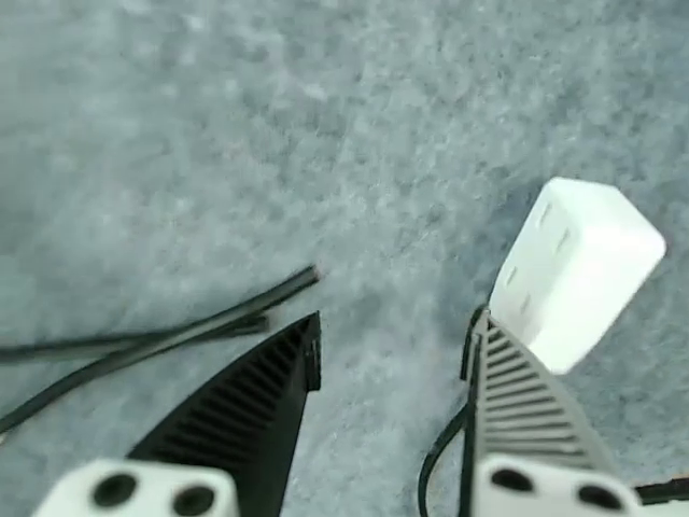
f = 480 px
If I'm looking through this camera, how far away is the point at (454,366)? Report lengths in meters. 0.166 meters.
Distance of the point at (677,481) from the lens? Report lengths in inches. 7.8 inches.
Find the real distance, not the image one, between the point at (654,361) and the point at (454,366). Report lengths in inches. 2.7 inches.
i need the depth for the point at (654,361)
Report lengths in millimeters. 168 millimeters.
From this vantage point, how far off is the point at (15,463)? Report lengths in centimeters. 18.1 centimeters.
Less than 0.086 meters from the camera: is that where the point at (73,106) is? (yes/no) No.
